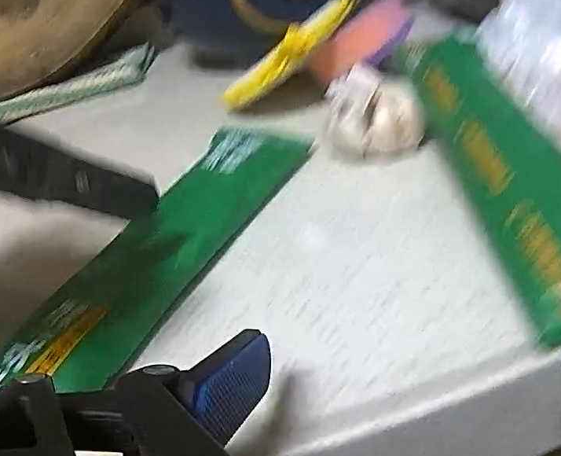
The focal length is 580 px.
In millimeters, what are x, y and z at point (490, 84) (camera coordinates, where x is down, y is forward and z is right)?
(-67, 253, 95)

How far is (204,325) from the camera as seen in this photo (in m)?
0.221

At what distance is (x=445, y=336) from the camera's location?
18.7 cm

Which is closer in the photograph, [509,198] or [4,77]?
[509,198]

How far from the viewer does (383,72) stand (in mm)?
365

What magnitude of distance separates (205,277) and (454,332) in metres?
0.109

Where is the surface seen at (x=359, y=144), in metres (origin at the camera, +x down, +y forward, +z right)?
(-0.043, 0.296, 0.040)

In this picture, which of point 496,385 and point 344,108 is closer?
point 496,385

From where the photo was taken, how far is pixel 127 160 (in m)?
0.382

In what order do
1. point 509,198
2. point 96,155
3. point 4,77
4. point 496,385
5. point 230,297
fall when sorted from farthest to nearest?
point 4,77 > point 96,155 > point 230,297 > point 509,198 > point 496,385

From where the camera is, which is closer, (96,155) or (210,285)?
(210,285)

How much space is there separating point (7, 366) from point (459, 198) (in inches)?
7.92

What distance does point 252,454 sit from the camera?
165 millimetres

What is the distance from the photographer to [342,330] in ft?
0.660

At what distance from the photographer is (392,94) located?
294 mm

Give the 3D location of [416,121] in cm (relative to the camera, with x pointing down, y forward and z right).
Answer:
(-5.4, 29.1, 6.8)

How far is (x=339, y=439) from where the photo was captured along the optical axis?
0.162 m

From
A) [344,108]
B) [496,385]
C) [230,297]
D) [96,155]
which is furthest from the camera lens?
[96,155]

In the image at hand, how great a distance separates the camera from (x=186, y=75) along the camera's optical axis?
1.729 feet

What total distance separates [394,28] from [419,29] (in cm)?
15.7

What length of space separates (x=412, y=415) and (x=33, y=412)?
114 millimetres

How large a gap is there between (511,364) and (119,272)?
0.530 ft

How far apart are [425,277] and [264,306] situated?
62 mm
